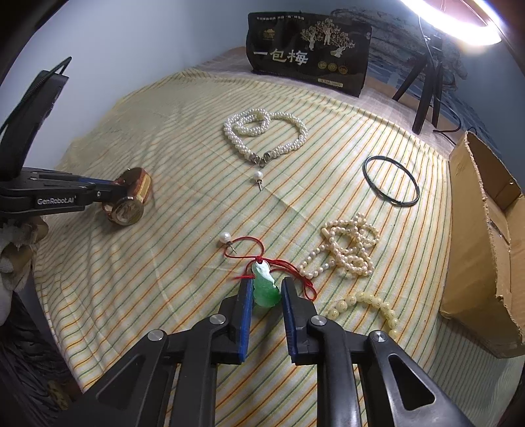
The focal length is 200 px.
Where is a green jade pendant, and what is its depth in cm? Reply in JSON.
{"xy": [266, 285], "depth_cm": 11.9}
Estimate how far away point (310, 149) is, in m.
0.193
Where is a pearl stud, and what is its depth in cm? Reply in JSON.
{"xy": [259, 175], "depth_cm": 17.0}
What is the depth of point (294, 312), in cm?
8.3
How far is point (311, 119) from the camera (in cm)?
22.3
